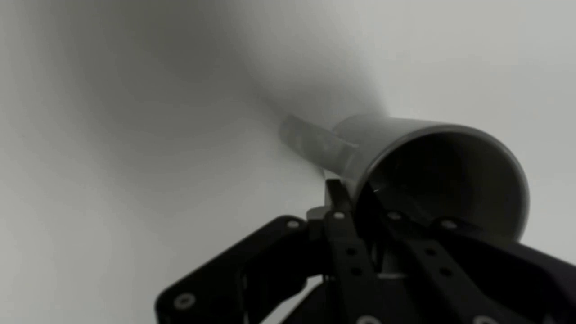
Work out whether pixel (456,303) or pixel (364,75) is the more distant one. Pixel (364,75)
Find the distance between the handle at (312,140) and the camera. Answer in centimetres. A rough figure will do. Say it as you would aloud. Twenty-six centimetres
Measure the handle at (312,140) to pixel (549,153), straight line. Answer in centimetres. A rough figure will do. Say it as you would aloud. Twenty centimetres
what is distance of pixel (456,36) to the camera
Answer in centimetres. A rough figure will do. Say it as you would aloud. Twenty-five centimetres
Work out how far pixel (549,153) is from the camera's viewpoint. Answer in centimetres. A rough figure will do. Say it as you would aloud. Twenty-seven centimetres
At what distance from the camera does pixel (275,141) appear, in centimetres? A rough figure will do. Say it as you would aloud. Twenty-six centimetres
